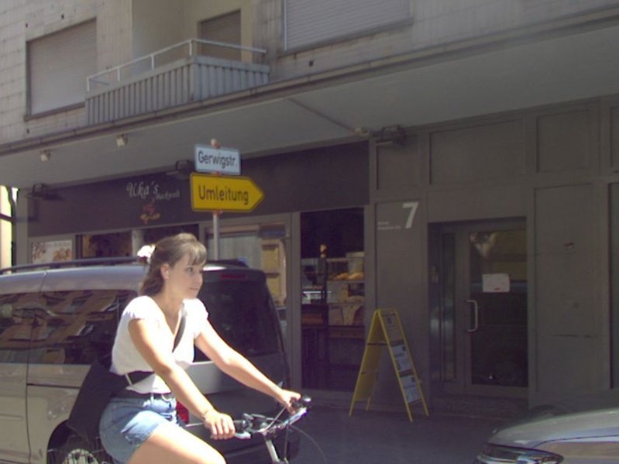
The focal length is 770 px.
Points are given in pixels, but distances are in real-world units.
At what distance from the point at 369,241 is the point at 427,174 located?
918cm

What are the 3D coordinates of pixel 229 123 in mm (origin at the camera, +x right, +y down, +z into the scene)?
(-1002, -1295, 9603)

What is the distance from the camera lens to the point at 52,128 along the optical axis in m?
12.5

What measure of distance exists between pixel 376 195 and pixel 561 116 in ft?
7.09

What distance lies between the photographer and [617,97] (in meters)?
8.87

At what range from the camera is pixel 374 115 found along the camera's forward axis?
9.50 metres

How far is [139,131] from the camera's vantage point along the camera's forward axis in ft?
31.7

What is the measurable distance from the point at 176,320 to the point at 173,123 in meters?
6.69

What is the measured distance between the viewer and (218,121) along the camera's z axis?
9512 mm

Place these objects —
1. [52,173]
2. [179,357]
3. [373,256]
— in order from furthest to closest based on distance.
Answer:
[373,256] → [52,173] → [179,357]

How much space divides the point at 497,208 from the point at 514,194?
223 mm

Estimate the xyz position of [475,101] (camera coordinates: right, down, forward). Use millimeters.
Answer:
(1734, -1363, 9208)

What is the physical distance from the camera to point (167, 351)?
3304mm

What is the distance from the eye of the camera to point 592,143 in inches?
353

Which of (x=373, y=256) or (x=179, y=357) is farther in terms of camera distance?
(x=373, y=256)

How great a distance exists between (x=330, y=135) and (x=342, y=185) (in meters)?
0.64

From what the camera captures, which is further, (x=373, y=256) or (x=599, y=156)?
(x=373, y=256)

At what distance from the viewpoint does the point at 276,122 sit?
31.6ft

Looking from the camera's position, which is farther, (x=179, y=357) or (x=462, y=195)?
(x=462, y=195)

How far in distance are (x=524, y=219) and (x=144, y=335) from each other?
7106 millimetres

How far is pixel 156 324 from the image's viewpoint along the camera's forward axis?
10.9 feet

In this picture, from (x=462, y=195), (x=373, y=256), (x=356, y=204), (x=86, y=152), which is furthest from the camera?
(x=373, y=256)

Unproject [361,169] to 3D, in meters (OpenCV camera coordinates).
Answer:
(0.59, -0.75, 10.15)
